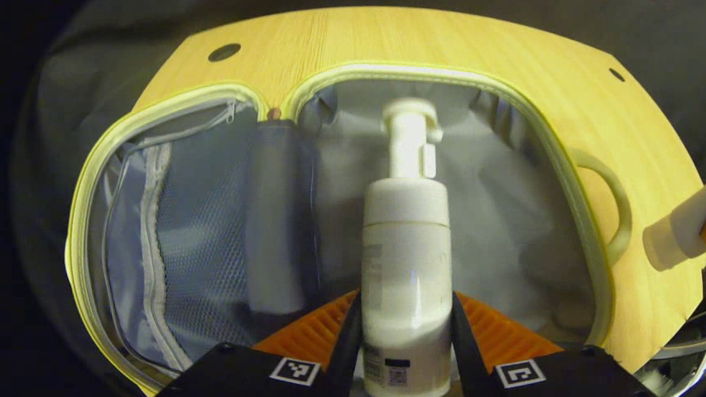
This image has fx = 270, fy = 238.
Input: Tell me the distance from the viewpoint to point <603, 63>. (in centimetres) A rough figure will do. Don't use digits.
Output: Thirty-seven centimetres
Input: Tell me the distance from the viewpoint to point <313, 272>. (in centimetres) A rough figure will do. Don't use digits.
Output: Nineteen centimetres
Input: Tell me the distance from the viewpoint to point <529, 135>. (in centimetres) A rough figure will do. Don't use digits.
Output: Twenty centimetres
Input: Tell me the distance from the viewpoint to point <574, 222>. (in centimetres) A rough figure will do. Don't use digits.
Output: Fifteen centimetres
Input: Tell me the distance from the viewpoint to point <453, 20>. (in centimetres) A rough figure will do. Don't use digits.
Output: Thirty-nine centimetres
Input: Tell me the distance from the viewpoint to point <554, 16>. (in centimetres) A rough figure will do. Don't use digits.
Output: Thirty-four centimetres
